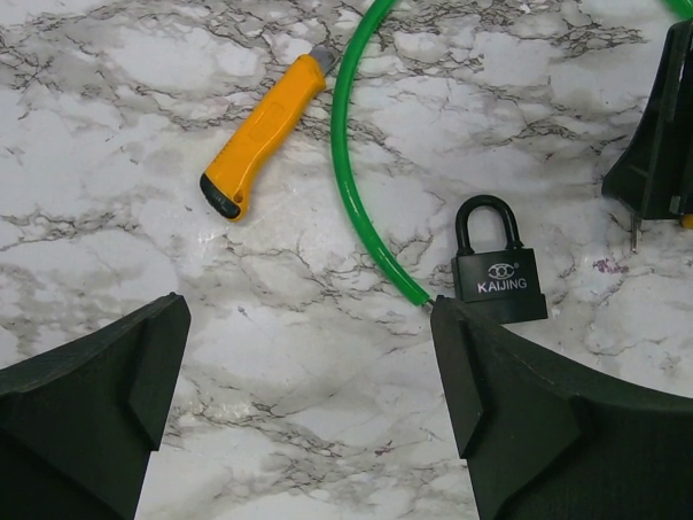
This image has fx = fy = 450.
If a sideways scanning beam hits the yellow utility knife near (263,141) after the black padlock near (498,278), is it travelling toward the left or right? left
An arm moving in from the image's right side grabs the first object it reaches horizontally. Which is it, the black padlock near (498,278) or the yellow utility knife near (263,141)? the black padlock
